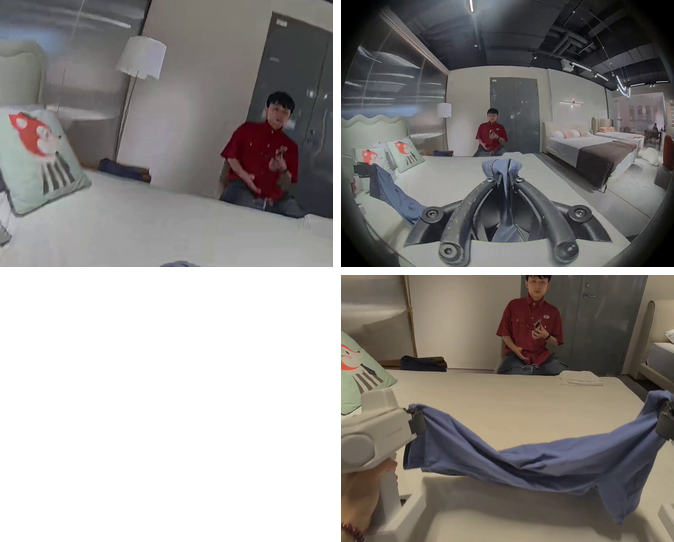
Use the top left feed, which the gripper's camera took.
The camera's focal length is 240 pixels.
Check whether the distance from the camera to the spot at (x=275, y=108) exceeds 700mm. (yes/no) Yes
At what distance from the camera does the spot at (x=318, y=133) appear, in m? Approx. 2.427m
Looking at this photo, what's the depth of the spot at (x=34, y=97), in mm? Approx. 1299mm
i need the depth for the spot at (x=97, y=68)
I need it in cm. Approx. 208.8cm
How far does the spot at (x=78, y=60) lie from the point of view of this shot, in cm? Approx. 179.6cm
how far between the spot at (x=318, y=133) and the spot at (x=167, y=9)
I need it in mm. Approx. 2269mm
